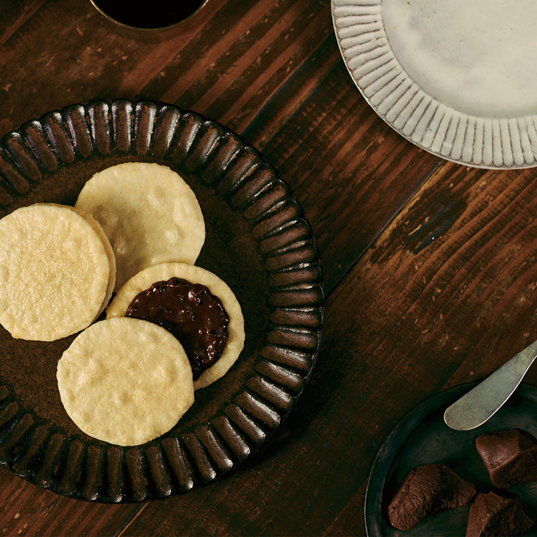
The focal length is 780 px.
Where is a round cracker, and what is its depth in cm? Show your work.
Pixel: (192, 278)
Opposite edges: (138, 272), (243, 345)
Size in pixels = √((243 - 138)² + (345 - 272)²) = 128 px
True size ≈ 6.0 cm
Depth = focal length × true size / size in pixels = 780 × 6.0 / 128 = 36.6 cm
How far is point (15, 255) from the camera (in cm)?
35.7
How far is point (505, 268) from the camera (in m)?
0.394
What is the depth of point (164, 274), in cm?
36.3
